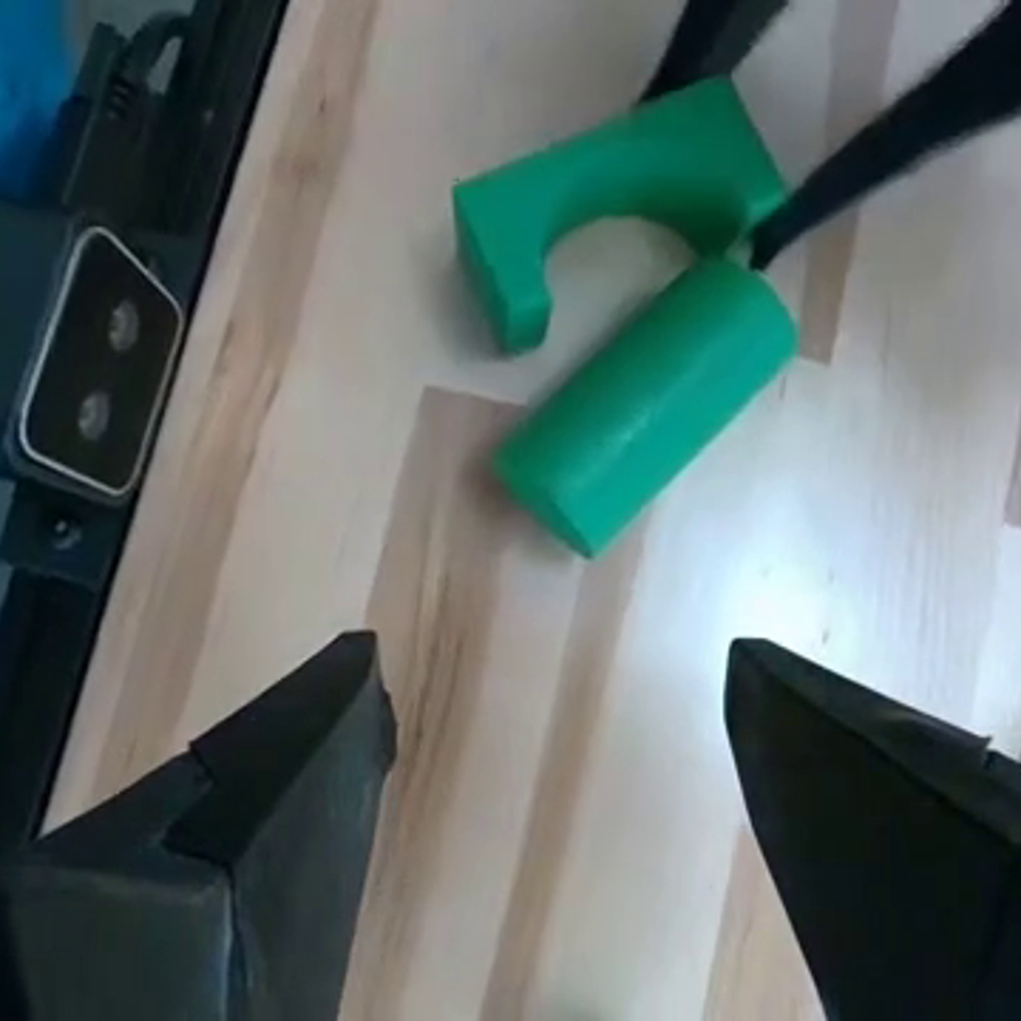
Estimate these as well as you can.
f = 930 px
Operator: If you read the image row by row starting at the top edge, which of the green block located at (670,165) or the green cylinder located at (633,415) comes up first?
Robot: the green block
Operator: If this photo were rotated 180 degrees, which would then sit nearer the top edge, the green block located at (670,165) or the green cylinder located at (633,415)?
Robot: the green cylinder
